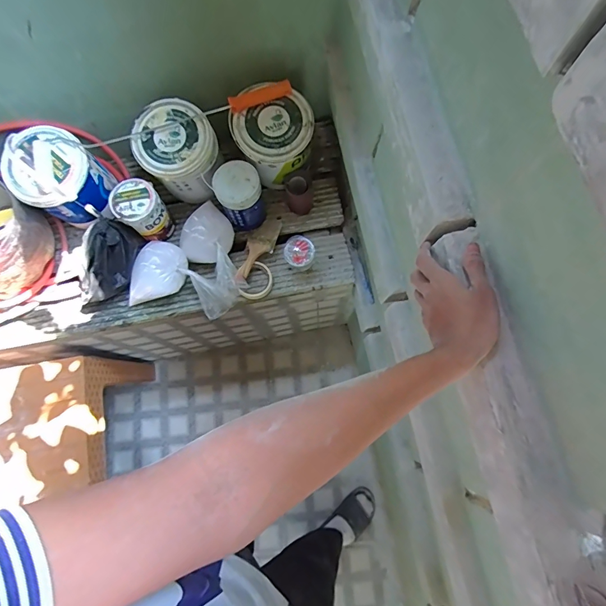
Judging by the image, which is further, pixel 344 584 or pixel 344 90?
pixel 344 584

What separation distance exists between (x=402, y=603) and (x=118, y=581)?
1.438 m

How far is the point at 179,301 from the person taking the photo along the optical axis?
1015mm

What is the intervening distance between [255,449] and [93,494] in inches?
4.16

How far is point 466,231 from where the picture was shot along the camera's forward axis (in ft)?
1.463

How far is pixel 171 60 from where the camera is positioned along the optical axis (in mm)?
930

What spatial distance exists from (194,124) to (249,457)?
82.4cm

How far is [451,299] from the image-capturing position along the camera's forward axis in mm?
410

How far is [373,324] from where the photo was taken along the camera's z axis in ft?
3.317

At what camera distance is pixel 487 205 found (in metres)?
0.420

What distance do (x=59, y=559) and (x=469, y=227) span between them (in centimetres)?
45.7

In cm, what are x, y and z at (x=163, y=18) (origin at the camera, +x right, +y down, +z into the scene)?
(-30.2, -61.7, 85.0)

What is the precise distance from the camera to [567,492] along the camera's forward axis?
0.362 meters

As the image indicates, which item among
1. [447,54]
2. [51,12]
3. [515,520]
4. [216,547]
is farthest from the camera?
[51,12]

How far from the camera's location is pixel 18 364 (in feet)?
3.490

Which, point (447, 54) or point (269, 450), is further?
point (447, 54)

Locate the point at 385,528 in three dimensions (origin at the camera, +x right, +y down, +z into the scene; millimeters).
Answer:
(290, 788, 1362)

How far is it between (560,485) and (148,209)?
90.8 cm

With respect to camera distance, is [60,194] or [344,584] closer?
[60,194]

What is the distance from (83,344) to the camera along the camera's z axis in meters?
1.062

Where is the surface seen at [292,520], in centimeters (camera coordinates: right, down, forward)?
(-3.8, 75.6, 135.7)

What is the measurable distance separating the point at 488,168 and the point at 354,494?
4.166ft

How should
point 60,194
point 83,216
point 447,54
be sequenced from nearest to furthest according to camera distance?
point 447,54
point 60,194
point 83,216
